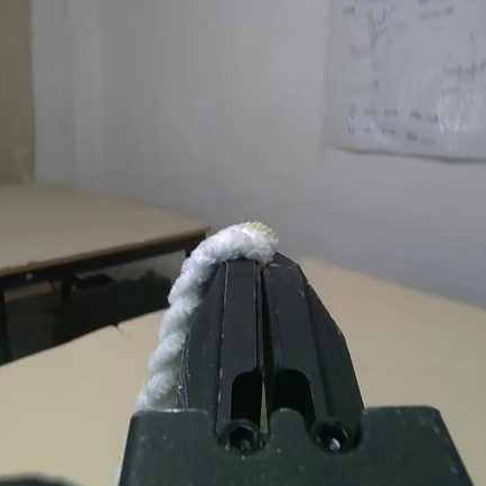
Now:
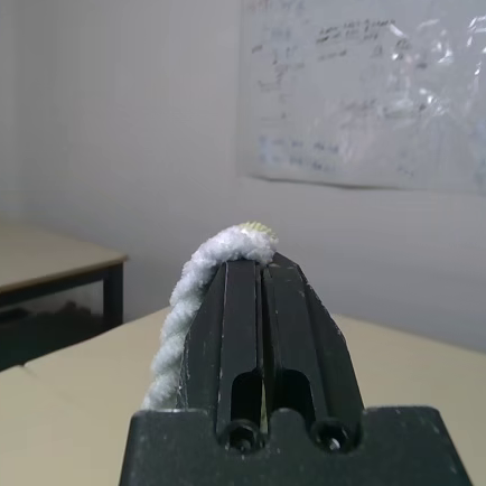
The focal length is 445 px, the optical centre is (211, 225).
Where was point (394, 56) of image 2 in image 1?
out of view
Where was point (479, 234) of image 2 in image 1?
out of view
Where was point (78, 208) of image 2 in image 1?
[160, 180]
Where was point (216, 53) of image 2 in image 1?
[305, 18]
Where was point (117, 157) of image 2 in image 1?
[199, 129]
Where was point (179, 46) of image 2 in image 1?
[266, 12]
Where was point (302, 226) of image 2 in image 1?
[393, 201]
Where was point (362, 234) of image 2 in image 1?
[461, 211]
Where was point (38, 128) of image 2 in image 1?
[123, 101]
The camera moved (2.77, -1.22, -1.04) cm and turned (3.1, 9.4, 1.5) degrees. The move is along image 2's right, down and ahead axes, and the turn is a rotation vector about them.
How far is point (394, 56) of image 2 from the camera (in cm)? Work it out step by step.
Same point in image 1: out of view, so can't triangulate
Depth ≈ 111.7 cm
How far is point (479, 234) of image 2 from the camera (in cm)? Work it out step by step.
Same point in image 1: out of view, so can't triangulate
Depth ≈ 107.3 cm
